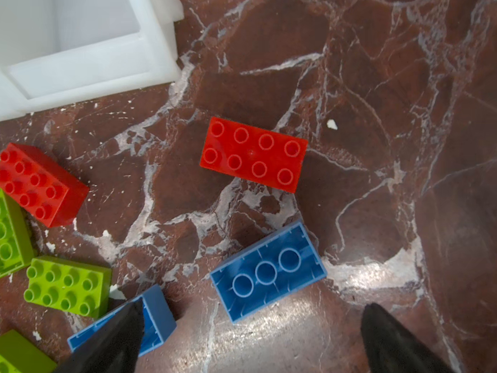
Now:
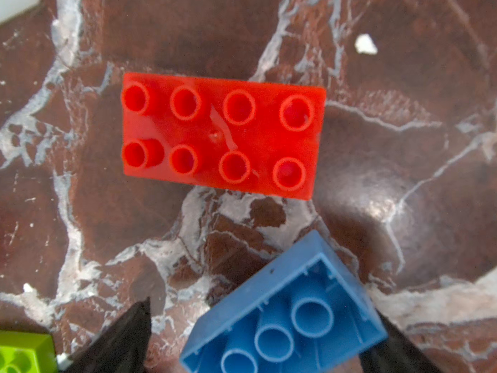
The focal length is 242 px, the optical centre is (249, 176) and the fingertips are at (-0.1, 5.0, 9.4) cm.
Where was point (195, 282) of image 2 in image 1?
[218, 243]
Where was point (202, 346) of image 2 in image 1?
[225, 267]
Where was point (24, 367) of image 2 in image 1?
[94, 283]
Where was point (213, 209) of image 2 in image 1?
[238, 198]
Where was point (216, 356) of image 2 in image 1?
[231, 277]
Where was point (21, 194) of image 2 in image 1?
[122, 172]
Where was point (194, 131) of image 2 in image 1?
[243, 149]
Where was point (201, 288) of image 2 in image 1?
[221, 247]
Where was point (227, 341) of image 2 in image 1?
[239, 268]
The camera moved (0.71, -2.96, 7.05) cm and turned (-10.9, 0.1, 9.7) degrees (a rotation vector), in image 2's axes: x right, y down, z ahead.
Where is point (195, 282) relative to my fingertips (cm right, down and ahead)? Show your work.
In image 1: (218, 243)
Lens distortion: small
With the camera's turn undone = (218, 243) rotated by (10.9, -0.1, -9.7) degrees = (226, 200)
Disparity in y = 200 - 282 = -82 px
Pixels from centre = 200 - 176 = 24 px
Depth = (focal length * move down - pixels from centre * move ahead) / disparity = (242 * (-2.96) - 24 * 7.05) / (-82) = (-716.32 - 169.2) / (-82) = -885.52 / (-82) = 10.8 cm
Right of the camera: about -2.4 cm
Down from the camera: about 4.5 cm
From the fingertips = (right, down, depth) - fingertips = (-2.4, 4.5, 10.8) - (-0.1, 5.0, 9.4) = (-2.3, -0.5, 1.4) cm
Would closing now pinch that exact spot? no
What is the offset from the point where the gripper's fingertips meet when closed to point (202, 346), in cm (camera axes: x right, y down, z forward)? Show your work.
In image 1: (225, 267)
Lens distortion: small
With the camera's turn undone = (225, 267) rotated by (10.9, -0.1, -9.7) degrees = (237, 220)
Disparity in y = 220 - 346 = -126 px
Pixels from centre = 220 - 176 = 44 px
Depth = (focal length * move down - pixels from centre * move ahead) / disparity = (242 * (-2.96) - 44 * 7.05) / (-126) = (-716.32 - 310.2) / (-126) = -1026.52 / (-126) = 8.1 cm
Right of the camera: about -1.6 cm
Down from the camera: about 5.4 cm
From the fingertips = (right, down, depth) - fingertips = (-1.6, 5.4, 8.1) - (-0.1, 5.0, 9.4) = (-1.5, 0.4, -1.3) cm
Would closing now pinch that exact spot? yes
